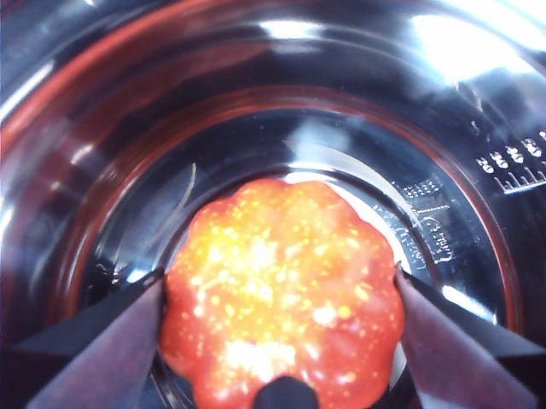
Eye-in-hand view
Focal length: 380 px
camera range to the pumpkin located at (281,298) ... 9.6cm
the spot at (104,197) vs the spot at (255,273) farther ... The spot at (104,197)
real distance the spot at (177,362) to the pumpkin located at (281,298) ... 3.2cm
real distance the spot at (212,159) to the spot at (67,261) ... 6.4cm
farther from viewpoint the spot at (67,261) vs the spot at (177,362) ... The spot at (67,261)
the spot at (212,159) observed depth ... 15.8cm
